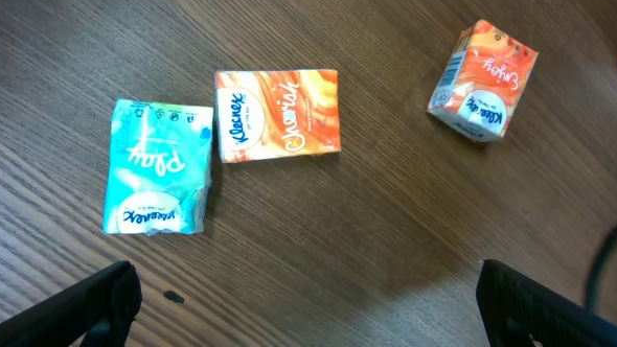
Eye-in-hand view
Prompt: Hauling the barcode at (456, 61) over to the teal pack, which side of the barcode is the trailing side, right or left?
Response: right

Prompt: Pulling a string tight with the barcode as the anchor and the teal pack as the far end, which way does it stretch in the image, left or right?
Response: left

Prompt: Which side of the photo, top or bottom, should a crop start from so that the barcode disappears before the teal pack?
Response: top

